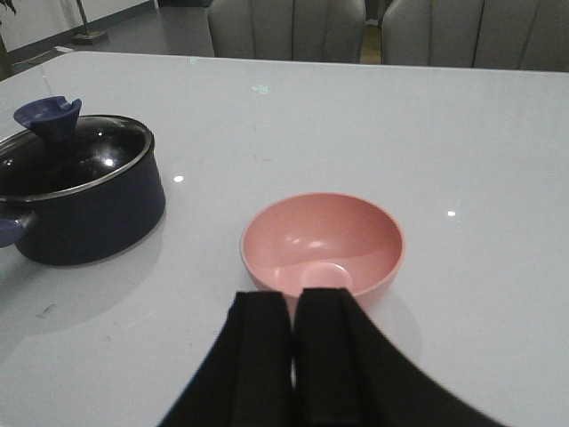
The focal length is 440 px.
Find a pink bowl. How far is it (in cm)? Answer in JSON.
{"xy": [313, 239], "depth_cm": 41.6}
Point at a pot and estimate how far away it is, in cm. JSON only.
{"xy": [82, 195], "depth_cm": 38.8}
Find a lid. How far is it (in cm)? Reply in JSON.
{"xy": [40, 169], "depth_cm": 41.6}
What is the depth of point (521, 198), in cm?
48.3
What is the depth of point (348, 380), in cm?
7.8
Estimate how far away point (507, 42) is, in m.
1.105
